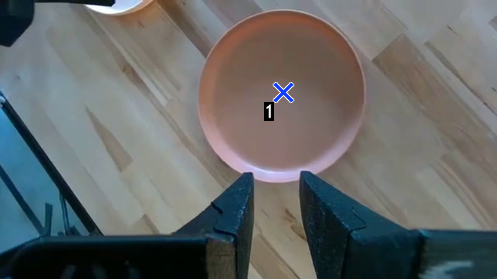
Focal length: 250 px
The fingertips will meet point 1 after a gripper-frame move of 2.5 centimetres right, 0.5 centimetres up and 19.6 centimetres forward.
